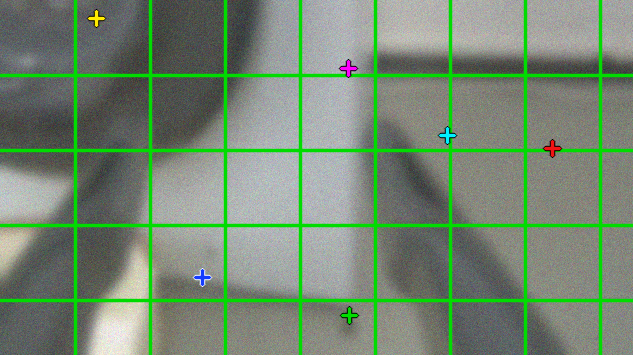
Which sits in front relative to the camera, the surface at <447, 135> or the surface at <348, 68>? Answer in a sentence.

Of the surface at <348, 68> and the surface at <447, 135>, the one nearer the lens is the surface at <348, 68>.

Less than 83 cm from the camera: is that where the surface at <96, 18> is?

Yes.

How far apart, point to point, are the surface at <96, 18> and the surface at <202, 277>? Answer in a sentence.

Measured point to point, the surface at <96, 18> and the surface at <202, 277> are 34.6 cm apart.

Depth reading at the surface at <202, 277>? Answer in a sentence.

By my estimate, the surface at <202, 277> is 66.9 cm from the camera.

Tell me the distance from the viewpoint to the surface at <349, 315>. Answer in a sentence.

Along the camera's viewing axis, the surface at <349, 315> is 68.1 cm out.

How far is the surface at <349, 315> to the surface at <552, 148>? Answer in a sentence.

The real-world distance between the surface at <349, 315> and the surface at <552, 148> is approximately 44.2 cm.

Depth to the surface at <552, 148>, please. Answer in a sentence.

The surface at <552, 148> appears at a camera distance of 88.9 cm.

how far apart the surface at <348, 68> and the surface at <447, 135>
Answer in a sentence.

The 3D distance between the surface at <348, 68> and the surface at <447, 135> comes to 52.4 cm.

